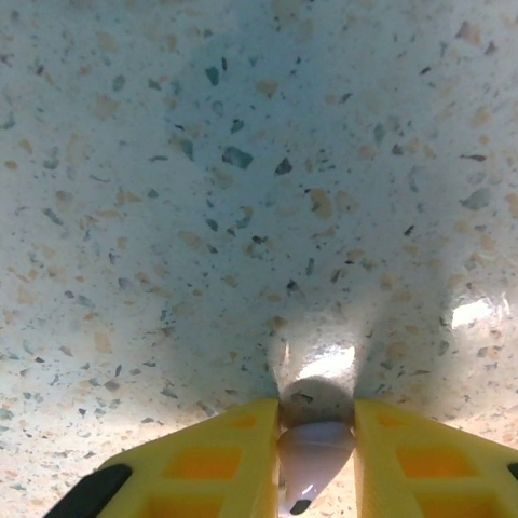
Can you tell how far the pale purple earbud near (312, 462) is from the camera?
(a) 3 centimeters (b) 2 centimeters (c) 9 centimeters (d) 5 centimeters
(c) 9 centimeters
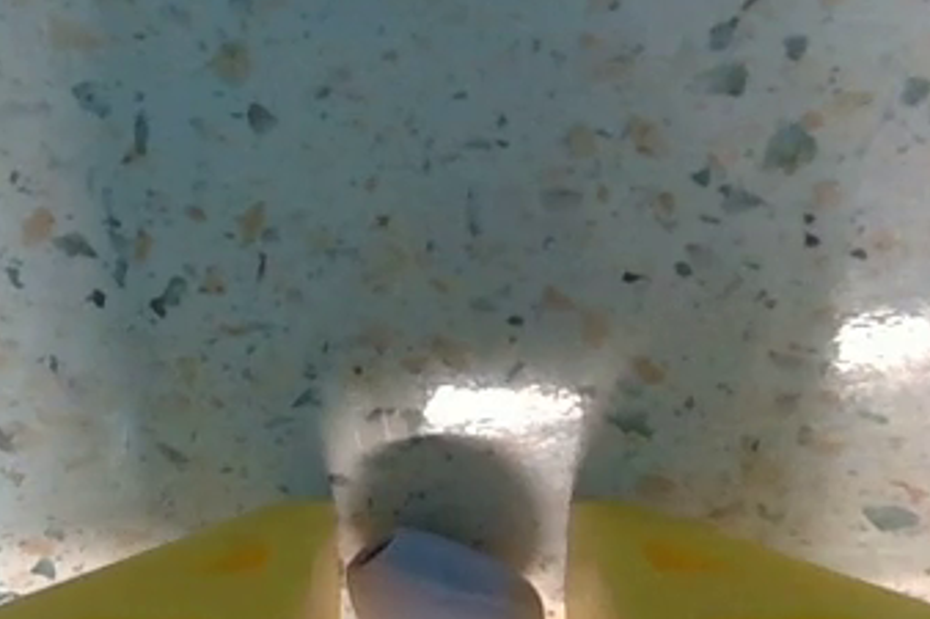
Can you tell how far the purple earbud near (447, 612) is from the camera?
(a) 9 centimeters (b) 17 centimeters
(a) 9 centimeters
